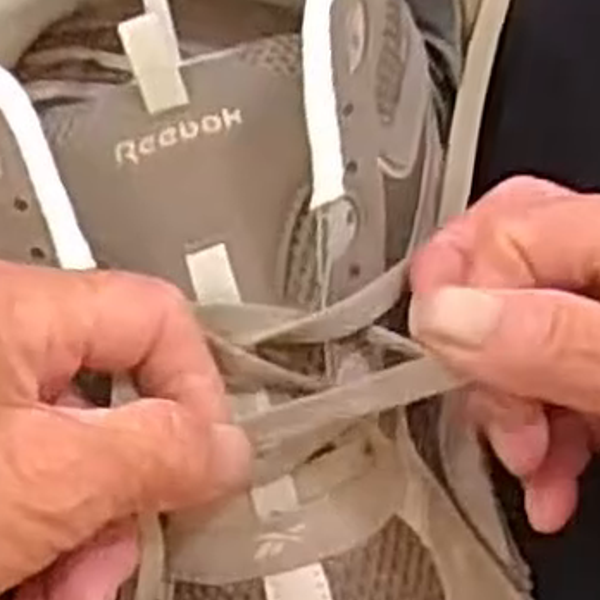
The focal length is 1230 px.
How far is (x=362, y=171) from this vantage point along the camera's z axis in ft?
0.928

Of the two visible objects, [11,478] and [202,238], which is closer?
[11,478]

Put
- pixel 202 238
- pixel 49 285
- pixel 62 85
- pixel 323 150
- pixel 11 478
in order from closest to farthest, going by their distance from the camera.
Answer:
1. pixel 11 478
2. pixel 49 285
3. pixel 323 150
4. pixel 202 238
5. pixel 62 85

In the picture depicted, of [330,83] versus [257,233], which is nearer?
[330,83]

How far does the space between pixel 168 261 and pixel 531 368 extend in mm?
105

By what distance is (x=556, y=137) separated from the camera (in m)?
0.353

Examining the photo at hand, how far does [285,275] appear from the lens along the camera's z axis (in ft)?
0.988

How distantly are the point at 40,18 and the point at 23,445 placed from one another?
190 mm

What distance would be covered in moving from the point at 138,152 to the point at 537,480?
127 millimetres

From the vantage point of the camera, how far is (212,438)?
26.0cm

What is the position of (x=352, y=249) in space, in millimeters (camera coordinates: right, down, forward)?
(12, -12, 286)

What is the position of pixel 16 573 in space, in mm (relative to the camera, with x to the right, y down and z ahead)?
(-52, 50, 221)

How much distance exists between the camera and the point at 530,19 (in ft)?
1.228

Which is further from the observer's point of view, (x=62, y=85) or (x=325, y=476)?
(x=62, y=85)

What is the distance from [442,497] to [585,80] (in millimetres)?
129

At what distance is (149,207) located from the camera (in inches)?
12.12

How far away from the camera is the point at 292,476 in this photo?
28.7 cm

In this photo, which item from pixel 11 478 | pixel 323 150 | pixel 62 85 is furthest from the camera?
pixel 62 85

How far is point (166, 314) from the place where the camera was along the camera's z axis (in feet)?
0.881

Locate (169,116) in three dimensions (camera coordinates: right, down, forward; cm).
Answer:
(-3.3, -4.7, 31.5)

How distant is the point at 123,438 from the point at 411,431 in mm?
95

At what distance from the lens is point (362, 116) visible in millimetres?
284
